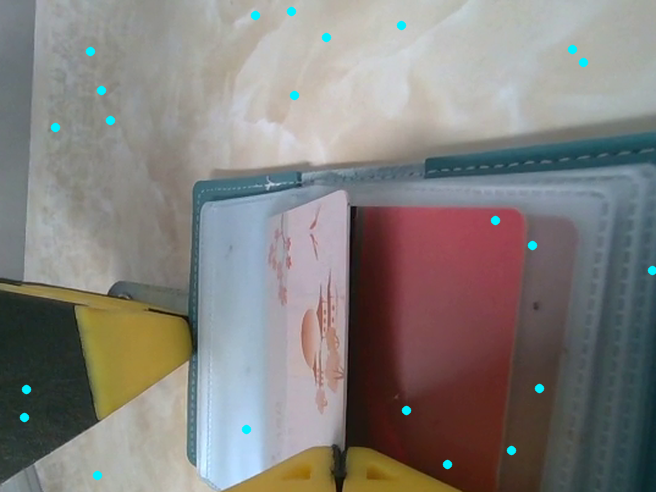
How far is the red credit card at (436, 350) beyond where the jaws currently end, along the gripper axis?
0.4 inches forward.
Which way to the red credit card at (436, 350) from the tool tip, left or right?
Right.
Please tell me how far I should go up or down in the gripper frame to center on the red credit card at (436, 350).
A correction of 0.9 inches up.
